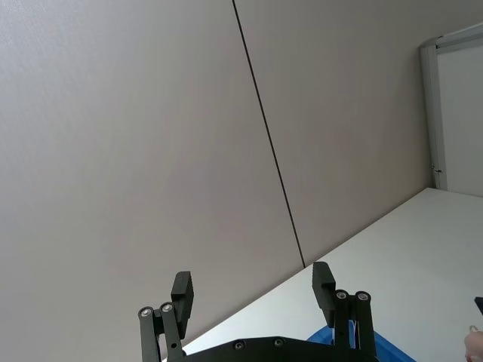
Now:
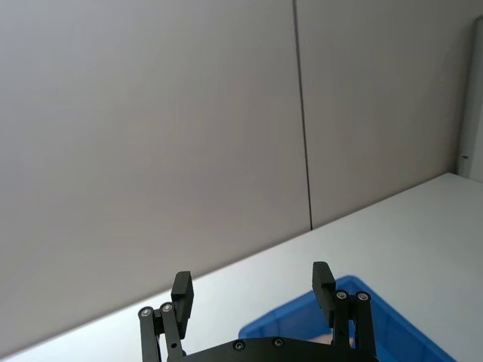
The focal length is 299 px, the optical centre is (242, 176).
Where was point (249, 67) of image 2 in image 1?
[216, 122]
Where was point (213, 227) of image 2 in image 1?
[203, 281]
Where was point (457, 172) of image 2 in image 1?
[435, 186]
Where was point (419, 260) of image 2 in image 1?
[413, 283]
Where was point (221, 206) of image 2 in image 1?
[209, 259]
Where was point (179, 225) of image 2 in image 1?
[169, 285]
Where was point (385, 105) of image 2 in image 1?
[353, 136]
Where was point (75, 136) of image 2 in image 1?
[53, 214]
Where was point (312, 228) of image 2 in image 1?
[305, 265]
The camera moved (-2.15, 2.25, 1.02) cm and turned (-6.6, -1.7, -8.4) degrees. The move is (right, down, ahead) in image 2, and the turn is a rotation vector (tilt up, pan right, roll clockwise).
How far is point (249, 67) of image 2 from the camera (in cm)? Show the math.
Same point in image 1: (216, 122)
Lens distortion: small
Without the rotation = (216, 122) rotated by (6.6, 1.7, 8.4) degrees = (235, 83)
Parallax in y = 83 - 67 = 16 px
Pixels from centre = 83 - 176 = -93 px
Depth = (focal length × move down - pixels from centre × move ahead) / parallax = (299 × 2.25 - (-93) × 1.02) / 16 = (672.75 - (-94.86)) / 16 = 767.61 / 16 = 48.0 cm
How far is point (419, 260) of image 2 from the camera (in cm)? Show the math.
Same point in image 1: (413, 283)
Lens distortion: small
Without the rotation = (413, 283) rotated by (6.6, 1.7, 8.4) degrees = (403, 271)
Parallax in x = 403 - 419 = -16 px
Pixels from centre = 403 - 242 = 161 px
Depth = (focal length × move right - pixels from centre × move ahead) / parallax = (299 × (-2.15) - 161 × 1.02) / (-16) = (-642.85 - 164.22) / (-16) = -807.07 / (-16) = 50.4 cm
